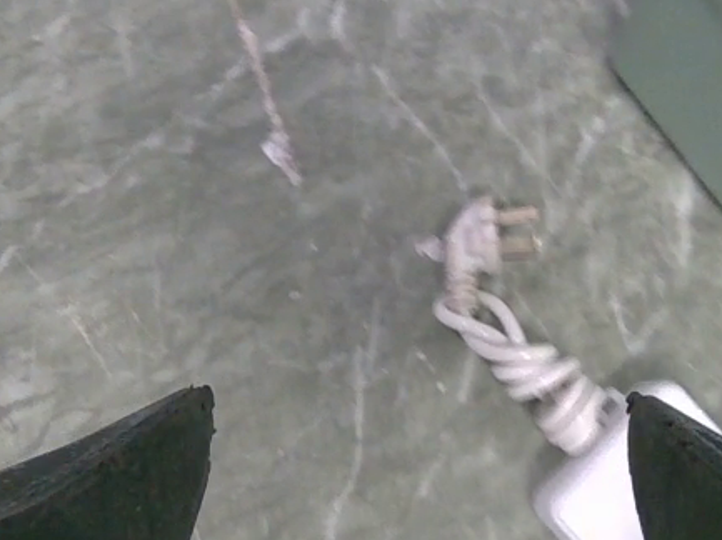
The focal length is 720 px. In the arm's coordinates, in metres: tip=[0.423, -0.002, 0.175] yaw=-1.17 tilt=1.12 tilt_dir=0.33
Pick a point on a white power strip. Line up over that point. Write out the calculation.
White power strip: pixel (582, 495)
Going straight down, the gripper lands at: (374, 445)
Gap right in the image ≈ 0.083 m
Gap up in the image ≈ -0.019 m
Image right, in the arm's axes = (cos(yaw), sin(yaw)) = (cos(-1.17), sin(-1.17)) = (0.390, -0.921)
Image up, in the arm's axes = (-sin(yaw), cos(yaw)) = (0.921, 0.390)
Move = gap right × image right + gap up × image up = 0.083 × (0.390, -0.921) + (-0.019) × (0.921, 0.390) = (0.015, -0.084) m
New position = tip + move = (0.423, -0.002) + (0.015, -0.084) = (0.438, -0.086) m
Length of the move = √(0.015² + (-0.084)²) = 0.085 m
Lined up before the move (within 0.02 m)? 0.085 ≥ 0.02, so no
